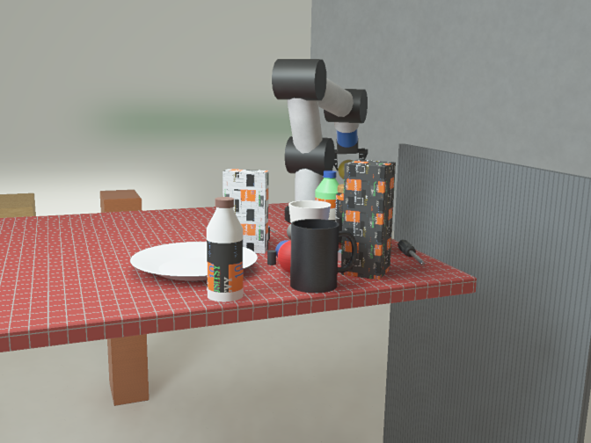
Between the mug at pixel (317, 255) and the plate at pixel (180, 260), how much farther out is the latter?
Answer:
0.18 m
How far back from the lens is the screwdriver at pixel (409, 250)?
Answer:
1.26 m
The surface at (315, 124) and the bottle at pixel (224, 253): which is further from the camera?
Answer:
The surface at (315, 124)
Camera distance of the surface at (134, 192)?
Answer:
2.45 m
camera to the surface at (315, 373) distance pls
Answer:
2.76 m
